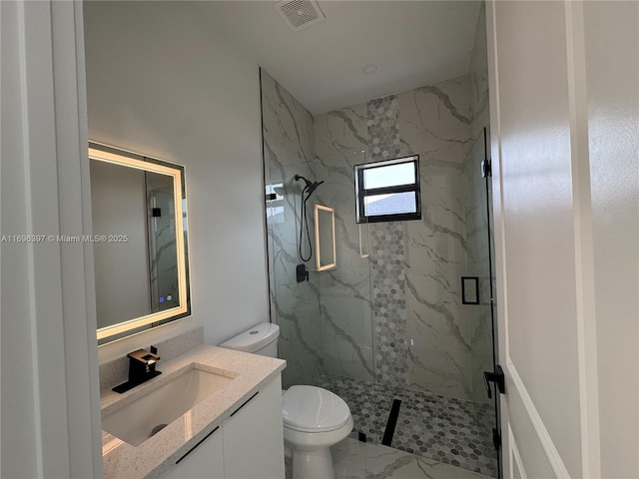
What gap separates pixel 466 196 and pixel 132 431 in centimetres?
253

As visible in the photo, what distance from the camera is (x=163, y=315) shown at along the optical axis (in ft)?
4.20

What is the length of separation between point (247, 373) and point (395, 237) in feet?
5.89

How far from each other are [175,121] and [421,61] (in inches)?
72.6

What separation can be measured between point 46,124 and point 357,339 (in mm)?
2518

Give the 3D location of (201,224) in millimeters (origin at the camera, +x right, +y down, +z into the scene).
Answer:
(-689, -90, 1506)

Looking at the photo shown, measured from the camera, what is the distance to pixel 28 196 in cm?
33

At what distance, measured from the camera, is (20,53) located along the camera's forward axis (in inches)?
13.0

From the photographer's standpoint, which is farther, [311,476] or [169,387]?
[311,476]

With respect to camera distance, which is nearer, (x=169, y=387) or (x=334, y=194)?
(x=169, y=387)

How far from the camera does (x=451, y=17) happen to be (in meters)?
1.61

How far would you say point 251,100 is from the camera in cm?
194

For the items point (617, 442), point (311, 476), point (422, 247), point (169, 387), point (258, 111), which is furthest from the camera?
point (422, 247)

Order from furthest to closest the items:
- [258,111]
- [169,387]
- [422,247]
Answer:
1. [422,247]
2. [258,111]
3. [169,387]

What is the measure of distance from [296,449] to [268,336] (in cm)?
63

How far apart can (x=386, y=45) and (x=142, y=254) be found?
2.05m

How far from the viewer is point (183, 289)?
1.38 meters

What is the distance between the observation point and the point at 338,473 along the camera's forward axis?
5.32 feet

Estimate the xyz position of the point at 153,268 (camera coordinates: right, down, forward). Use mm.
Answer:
(-823, 146, 1280)

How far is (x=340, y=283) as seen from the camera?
8.23ft

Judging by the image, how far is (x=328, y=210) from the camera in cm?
248

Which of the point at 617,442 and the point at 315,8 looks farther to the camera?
the point at 315,8

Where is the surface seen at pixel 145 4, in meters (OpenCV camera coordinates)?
(-0.85, -1.15, 1.27)
